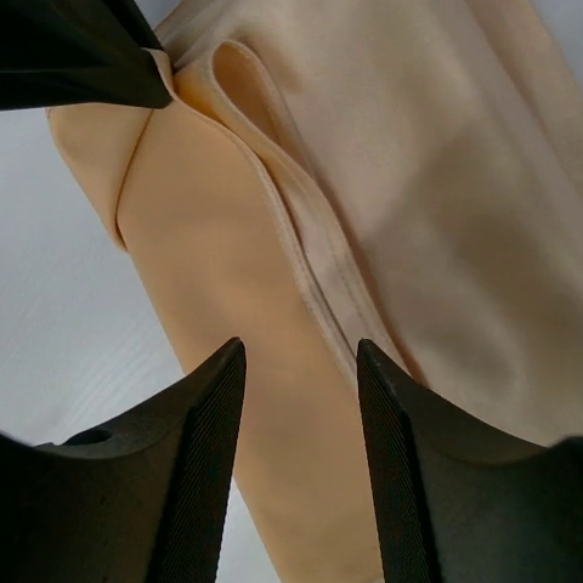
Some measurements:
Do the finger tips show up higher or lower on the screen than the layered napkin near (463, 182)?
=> Lower.
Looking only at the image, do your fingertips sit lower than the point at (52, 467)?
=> No.
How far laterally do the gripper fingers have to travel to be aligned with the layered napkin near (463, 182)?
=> Right: 5.6 cm.
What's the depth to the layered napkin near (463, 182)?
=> Around 16.3 cm.
